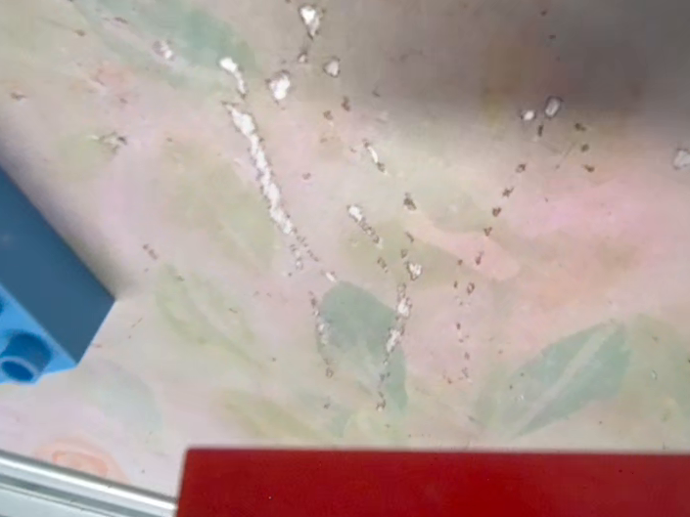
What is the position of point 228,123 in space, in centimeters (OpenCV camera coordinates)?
(-2.3, -2.6, 13.7)

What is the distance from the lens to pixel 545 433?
0.190m

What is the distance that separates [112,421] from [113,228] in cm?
7.9

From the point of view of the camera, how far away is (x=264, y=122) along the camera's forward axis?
0.135m

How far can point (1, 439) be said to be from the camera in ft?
0.779

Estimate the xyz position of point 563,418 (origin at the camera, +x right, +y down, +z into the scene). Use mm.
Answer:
(61, 40, 184)

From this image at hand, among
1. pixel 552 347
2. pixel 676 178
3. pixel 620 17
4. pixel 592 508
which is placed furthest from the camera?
pixel 552 347

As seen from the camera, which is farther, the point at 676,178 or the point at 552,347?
the point at 552,347

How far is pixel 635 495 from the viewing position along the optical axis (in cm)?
7.4

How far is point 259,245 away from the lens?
6.27 inches

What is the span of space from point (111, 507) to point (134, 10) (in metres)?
0.185

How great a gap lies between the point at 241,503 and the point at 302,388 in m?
0.113

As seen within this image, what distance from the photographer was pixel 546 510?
2.95 inches

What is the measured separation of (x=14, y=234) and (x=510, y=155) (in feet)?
0.362

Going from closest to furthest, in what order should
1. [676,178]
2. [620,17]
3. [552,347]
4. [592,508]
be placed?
1. [592,508]
2. [620,17]
3. [676,178]
4. [552,347]

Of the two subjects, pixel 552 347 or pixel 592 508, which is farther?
pixel 552 347

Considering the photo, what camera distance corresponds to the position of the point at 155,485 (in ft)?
0.800

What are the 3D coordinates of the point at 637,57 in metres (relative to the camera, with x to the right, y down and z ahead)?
(0.053, -0.034, 0.110)

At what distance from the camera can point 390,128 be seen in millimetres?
130

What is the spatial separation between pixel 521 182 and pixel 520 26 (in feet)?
0.109

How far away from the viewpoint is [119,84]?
0.136 metres

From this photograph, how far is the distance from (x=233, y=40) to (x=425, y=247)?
60mm
